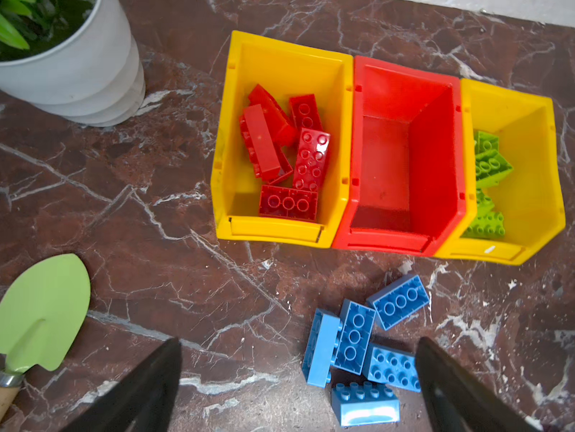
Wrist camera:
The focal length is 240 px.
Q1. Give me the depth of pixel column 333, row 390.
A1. 26.1 cm.

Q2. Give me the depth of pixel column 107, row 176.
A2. 27.3 cm.

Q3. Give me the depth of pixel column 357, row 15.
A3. 34.1 cm.

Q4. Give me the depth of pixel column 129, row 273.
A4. 26.3 cm.

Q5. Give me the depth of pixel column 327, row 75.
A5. 25.7 cm.

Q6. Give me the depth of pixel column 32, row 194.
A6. 26.3 cm.

